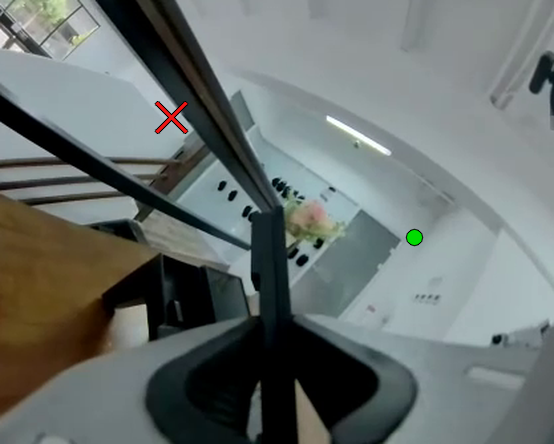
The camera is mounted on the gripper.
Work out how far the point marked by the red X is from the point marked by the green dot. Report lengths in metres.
In the real scene, the point marked by the red X and the point marked by the green dot are separated by 4.48 m, point to point.
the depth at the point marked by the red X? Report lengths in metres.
The distance from the camera to the point marked by the red X is 2.65 m.
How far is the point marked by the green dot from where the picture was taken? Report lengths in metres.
The point marked by the green dot appears at a camera distance of 3.21 m.
